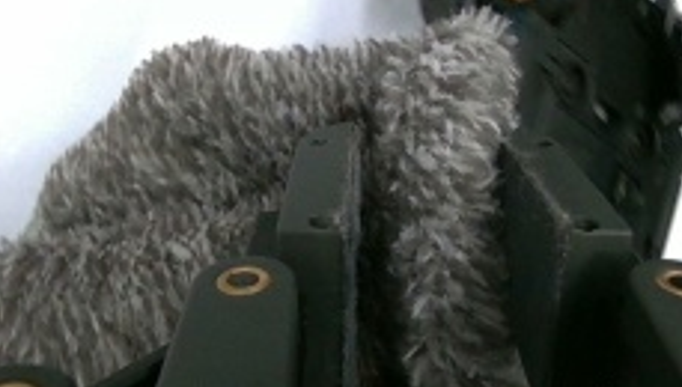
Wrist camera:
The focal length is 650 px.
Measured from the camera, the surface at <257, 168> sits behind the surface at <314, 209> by 0.038 m.
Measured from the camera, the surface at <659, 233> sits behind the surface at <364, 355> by 0.061 m.
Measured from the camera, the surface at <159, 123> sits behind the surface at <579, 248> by 0.043 m.
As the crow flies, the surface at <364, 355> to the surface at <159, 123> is 0.055 m.
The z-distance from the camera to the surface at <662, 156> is 0.155 m.
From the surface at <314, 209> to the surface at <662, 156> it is 0.112 m.
